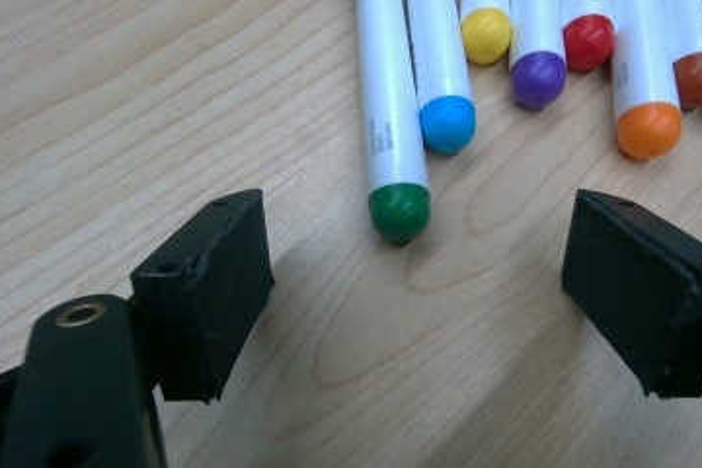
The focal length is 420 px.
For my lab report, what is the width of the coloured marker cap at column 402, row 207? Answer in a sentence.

The real width of the coloured marker cap at column 402, row 207 is roughly 1.3 cm.

